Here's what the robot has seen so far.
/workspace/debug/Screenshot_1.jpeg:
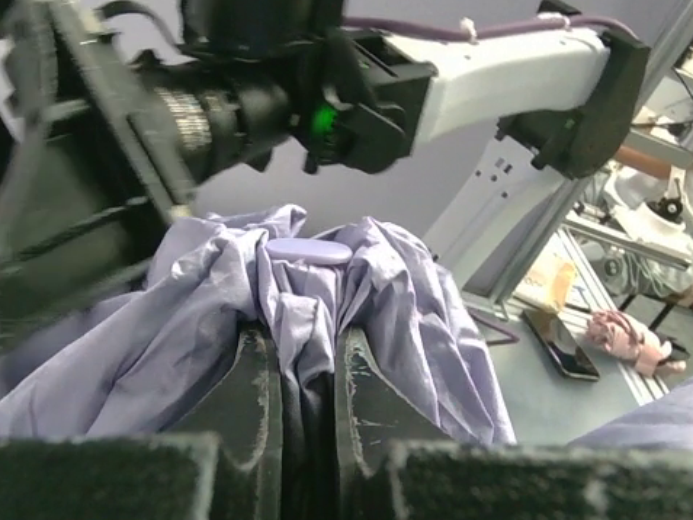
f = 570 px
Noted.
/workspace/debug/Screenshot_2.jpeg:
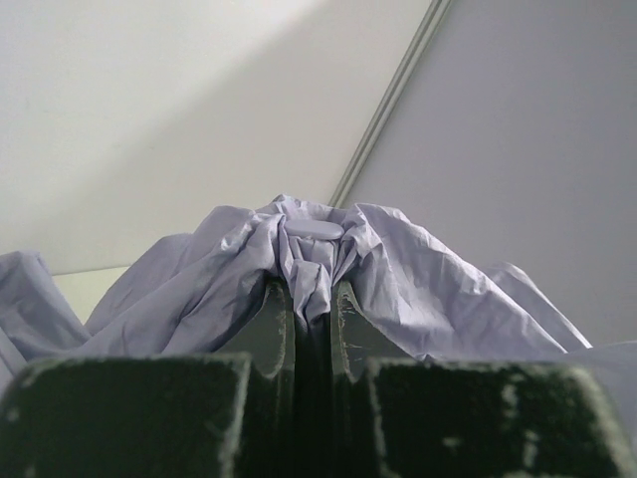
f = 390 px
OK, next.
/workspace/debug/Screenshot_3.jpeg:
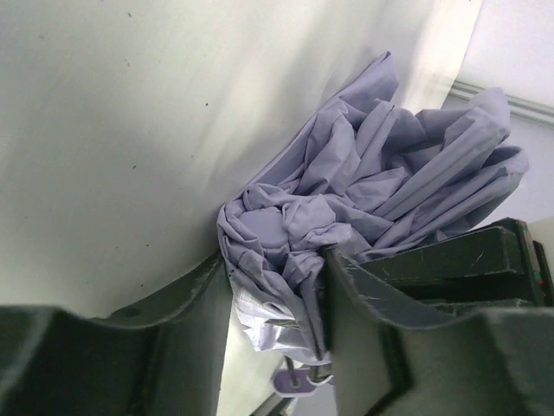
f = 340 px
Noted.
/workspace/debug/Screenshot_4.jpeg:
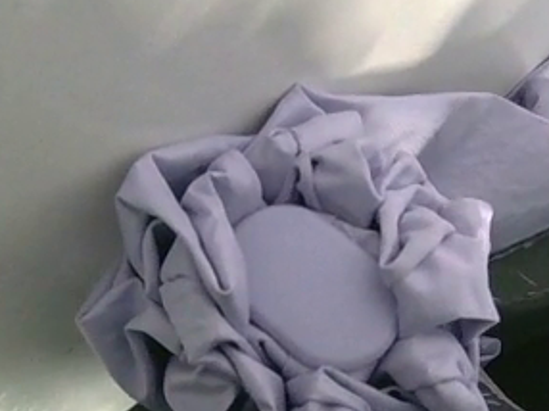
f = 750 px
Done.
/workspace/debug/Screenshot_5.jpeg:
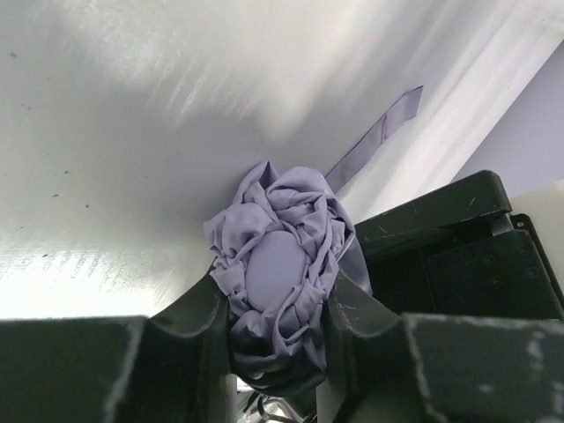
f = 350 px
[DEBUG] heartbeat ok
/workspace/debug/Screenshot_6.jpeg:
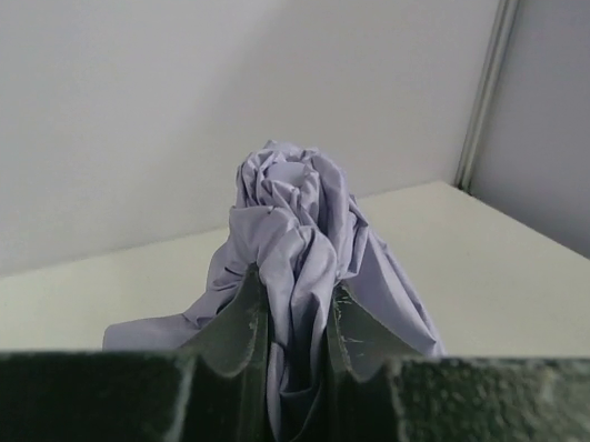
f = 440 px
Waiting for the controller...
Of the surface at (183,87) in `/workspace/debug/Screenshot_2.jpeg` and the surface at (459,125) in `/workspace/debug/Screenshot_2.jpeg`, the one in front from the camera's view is the surface at (183,87) in `/workspace/debug/Screenshot_2.jpeg`.
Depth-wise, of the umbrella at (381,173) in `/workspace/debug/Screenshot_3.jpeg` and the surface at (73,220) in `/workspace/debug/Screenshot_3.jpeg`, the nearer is the surface at (73,220) in `/workspace/debug/Screenshot_3.jpeg`.
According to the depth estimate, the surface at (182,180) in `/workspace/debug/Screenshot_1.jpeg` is 0.21m from the camera.
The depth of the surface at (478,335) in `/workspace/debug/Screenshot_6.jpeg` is 0.52m.
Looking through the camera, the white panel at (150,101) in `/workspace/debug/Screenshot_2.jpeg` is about 0.54m away.
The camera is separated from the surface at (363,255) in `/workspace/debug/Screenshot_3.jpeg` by 0.19m.
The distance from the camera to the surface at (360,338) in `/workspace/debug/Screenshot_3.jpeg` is 0.08m.
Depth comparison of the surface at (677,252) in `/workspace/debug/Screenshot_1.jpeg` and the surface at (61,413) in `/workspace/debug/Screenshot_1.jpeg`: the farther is the surface at (677,252) in `/workspace/debug/Screenshot_1.jpeg`.
